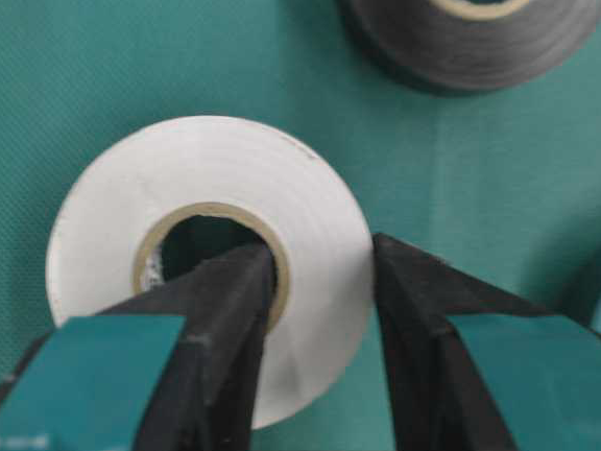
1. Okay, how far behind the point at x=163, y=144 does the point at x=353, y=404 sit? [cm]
4.8
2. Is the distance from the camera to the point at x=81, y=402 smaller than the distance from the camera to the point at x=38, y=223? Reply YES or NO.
YES
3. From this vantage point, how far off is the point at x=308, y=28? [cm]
17.4
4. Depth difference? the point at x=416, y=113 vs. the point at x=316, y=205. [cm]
3.8
